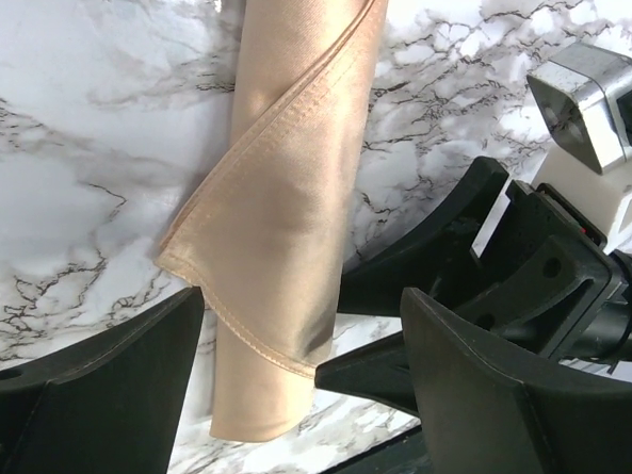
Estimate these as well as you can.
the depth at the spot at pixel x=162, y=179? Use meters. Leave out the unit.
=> 0.164
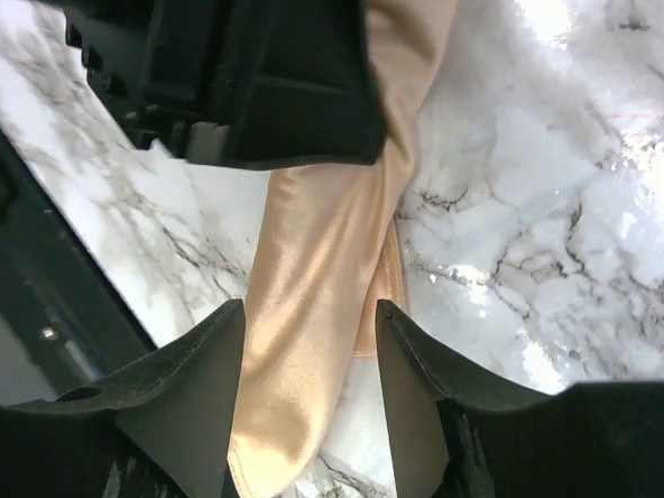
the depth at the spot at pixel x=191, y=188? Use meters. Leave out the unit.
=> 0.233
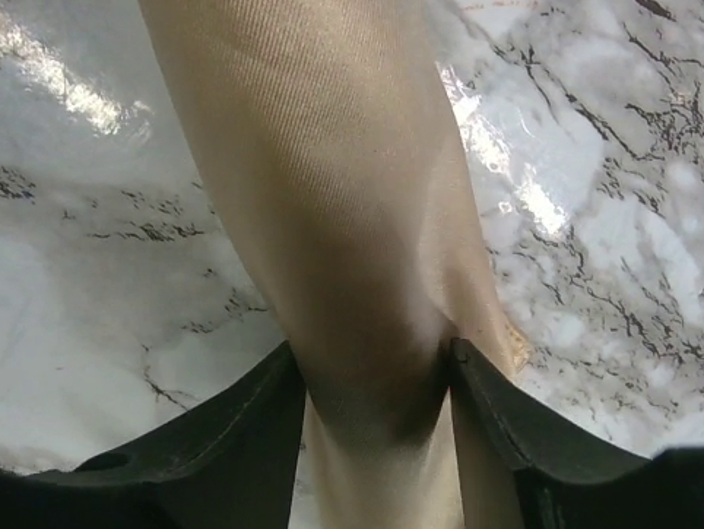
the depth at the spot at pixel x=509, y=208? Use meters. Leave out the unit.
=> 0.146
